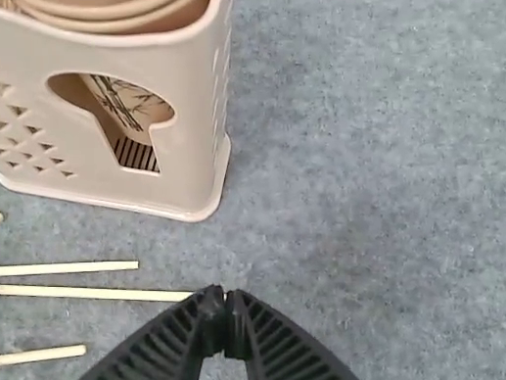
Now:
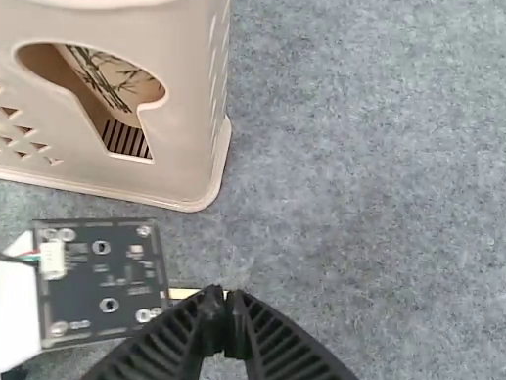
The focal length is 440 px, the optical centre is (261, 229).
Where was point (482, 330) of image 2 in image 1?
[462, 330]
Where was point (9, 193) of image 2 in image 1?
[26, 205]
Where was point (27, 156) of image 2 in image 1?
[45, 170]
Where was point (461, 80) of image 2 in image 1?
[441, 101]
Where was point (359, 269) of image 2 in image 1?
[349, 274]
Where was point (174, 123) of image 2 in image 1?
[181, 141]
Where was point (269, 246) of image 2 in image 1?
[266, 253]
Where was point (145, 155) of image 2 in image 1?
[153, 169]
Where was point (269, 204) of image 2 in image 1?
[265, 214]
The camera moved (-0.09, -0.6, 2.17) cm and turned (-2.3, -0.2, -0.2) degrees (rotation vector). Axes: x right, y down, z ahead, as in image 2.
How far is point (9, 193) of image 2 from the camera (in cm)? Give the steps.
Match in image 1: (26, 205)
Lens distortion: small
Without the rotation = (26, 205) rotated by (2.3, 0.2, 0.2) degrees = (27, 186)
Parallax in x = 27 - 9 = 18 px
Pixels from centre = 27 - 261 = -234 px
Depth = (focal length × move right - pixels from centre × move ahead) / parallax = (440 × (-0.09) - (-234) × 2.17) / 18 = (-39.6 - (-507.78)) / 18 = 468.18 / 18 = 26.0 cm
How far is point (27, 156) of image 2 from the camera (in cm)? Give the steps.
Match in image 1: (45, 170)
Lens distortion: small
Without the rotation = (45, 170) rotated by (2.3, 0.2, 0.2) degrees = (46, 151)
Parallax in x = 46 - 27 = 19 px
Pixels from centre = 46 - 261 = -215 px
Depth = (focal length × move right - pixels from centre × move ahead) / parallax = (440 × (-0.09) - (-215) × 2.17) / 19 = (-39.6 - (-466.55)) / 19 = 426.95 / 19 = 22.5 cm
